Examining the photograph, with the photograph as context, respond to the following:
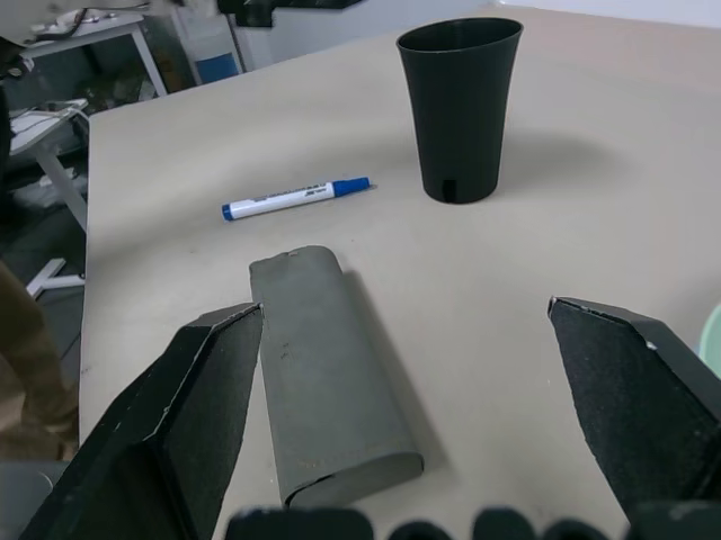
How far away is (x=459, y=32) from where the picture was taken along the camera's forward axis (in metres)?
0.306

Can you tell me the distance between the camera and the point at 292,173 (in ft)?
1.347

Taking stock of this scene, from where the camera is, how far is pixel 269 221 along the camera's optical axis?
352 millimetres

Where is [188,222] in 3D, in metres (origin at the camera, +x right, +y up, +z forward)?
(-0.142, 0.041, 0.376)

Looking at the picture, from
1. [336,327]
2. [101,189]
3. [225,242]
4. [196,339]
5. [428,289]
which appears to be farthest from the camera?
[101,189]

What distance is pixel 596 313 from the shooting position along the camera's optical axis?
84 millimetres

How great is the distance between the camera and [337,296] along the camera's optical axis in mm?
235

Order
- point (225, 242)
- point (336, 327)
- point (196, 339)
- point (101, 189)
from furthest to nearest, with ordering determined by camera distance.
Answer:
1. point (101, 189)
2. point (225, 242)
3. point (336, 327)
4. point (196, 339)

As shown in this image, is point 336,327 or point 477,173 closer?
point 336,327

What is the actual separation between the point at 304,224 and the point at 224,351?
26.6 centimetres

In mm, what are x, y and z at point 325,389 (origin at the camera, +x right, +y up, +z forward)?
(-13, -51, 188)

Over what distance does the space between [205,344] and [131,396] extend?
0.045ft

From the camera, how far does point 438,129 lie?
292 mm

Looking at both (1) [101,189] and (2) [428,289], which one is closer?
(2) [428,289]

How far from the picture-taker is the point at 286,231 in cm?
33.8

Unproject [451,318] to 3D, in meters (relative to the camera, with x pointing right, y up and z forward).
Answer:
(0.052, -0.027, 0.244)

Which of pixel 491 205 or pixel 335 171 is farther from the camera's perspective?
pixel 335 171

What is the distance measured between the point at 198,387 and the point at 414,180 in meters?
0.312

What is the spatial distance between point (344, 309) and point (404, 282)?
0.194 ft

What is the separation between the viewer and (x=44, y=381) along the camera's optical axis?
3.287 feet

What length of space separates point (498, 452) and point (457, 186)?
0.186 meters

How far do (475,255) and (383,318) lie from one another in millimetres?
73

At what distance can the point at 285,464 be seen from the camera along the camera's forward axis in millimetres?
166
